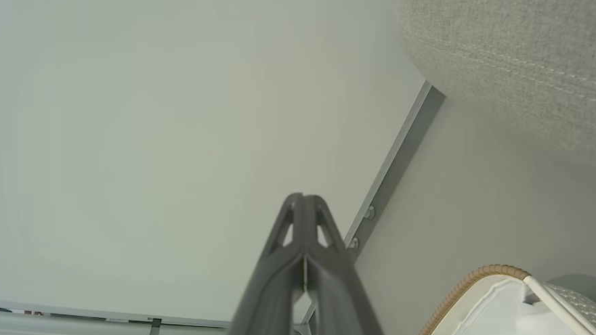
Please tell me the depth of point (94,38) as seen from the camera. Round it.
About 54 cm.
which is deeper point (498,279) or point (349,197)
Point (349,197).
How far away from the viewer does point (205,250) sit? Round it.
About 78 cm.
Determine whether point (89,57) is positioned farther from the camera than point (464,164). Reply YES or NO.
NO.
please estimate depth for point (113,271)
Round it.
About 75 cm.
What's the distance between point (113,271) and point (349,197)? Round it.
About 58 cm.
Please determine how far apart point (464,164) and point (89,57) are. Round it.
About 70 cm.
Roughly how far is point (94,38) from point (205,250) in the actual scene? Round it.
About 49 cm.
